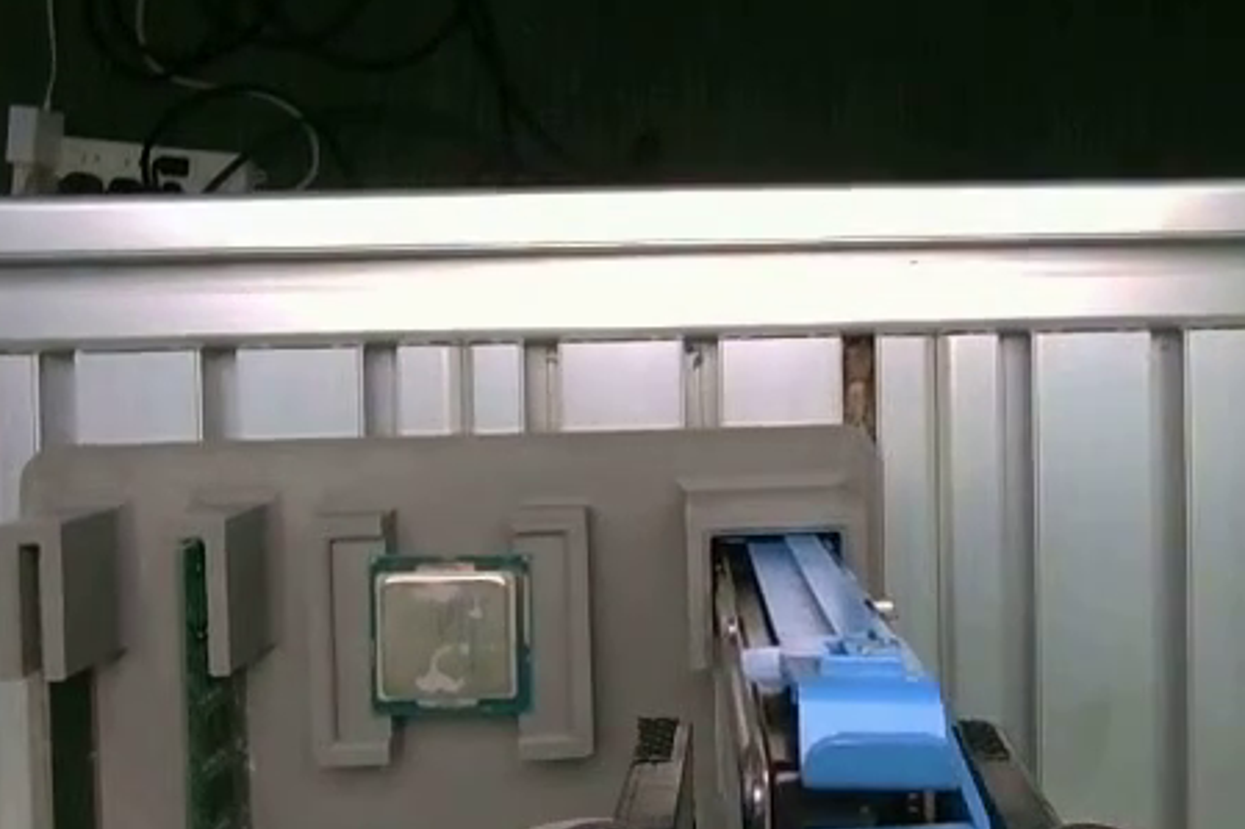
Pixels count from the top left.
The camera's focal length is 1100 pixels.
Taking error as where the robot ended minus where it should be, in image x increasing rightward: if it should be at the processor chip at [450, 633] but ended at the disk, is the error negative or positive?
positive

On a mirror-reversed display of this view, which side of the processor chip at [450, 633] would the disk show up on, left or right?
left

